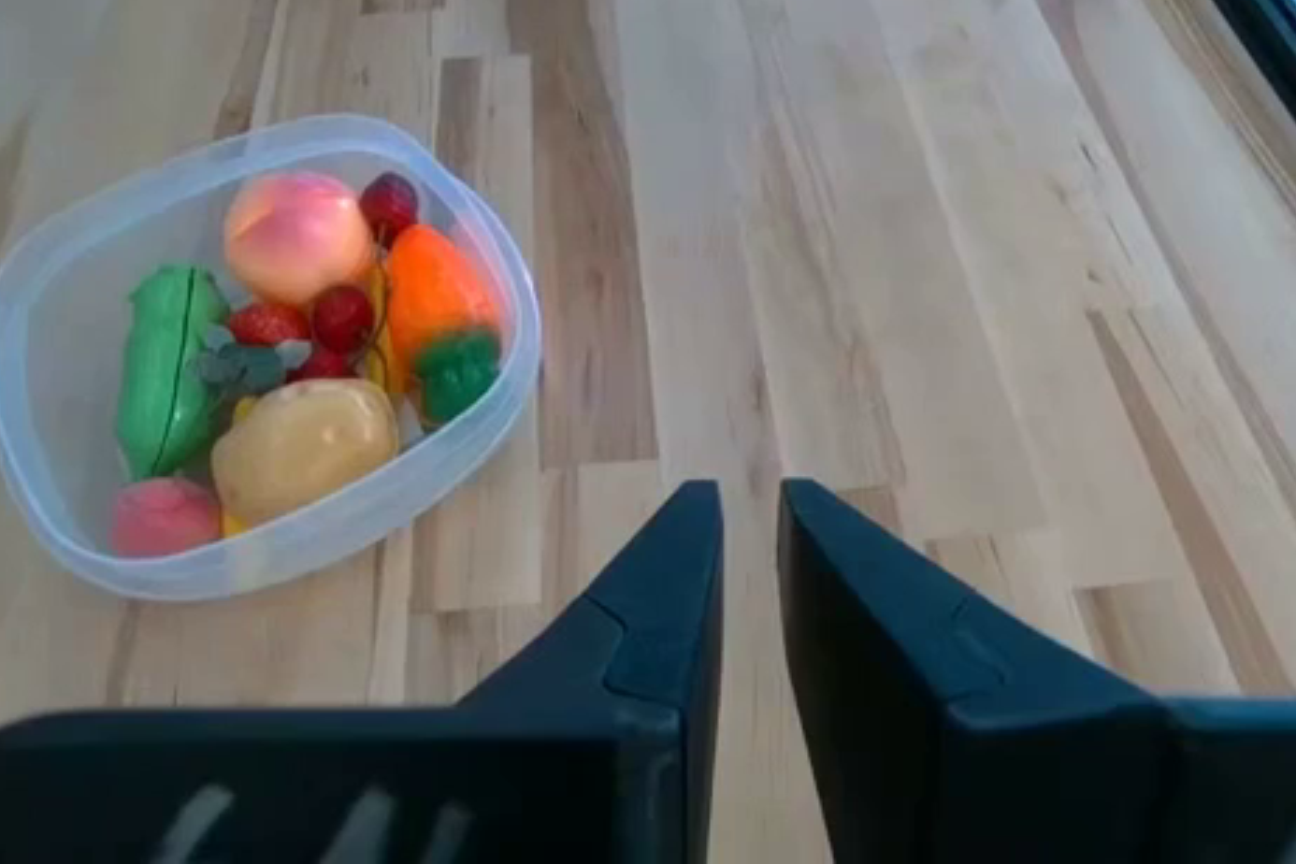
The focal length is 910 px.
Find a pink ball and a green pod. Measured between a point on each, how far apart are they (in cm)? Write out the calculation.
Pink ball: pixel (166, 511), depth ≈ 28.6 cm
Green pod: pixel (166, 399), depth ≈ 30.8 cm
Gap across the image ≈ 3.7 cm
Depth gap = 30.8 - 28.6 = 2.2 cm
Straight-line distance = √(gap across the image² + depth gap²) = √(3.7² + 2.2²) = 4.3 cm
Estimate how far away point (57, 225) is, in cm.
33.2
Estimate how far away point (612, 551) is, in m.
0.311
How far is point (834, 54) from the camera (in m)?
0.460
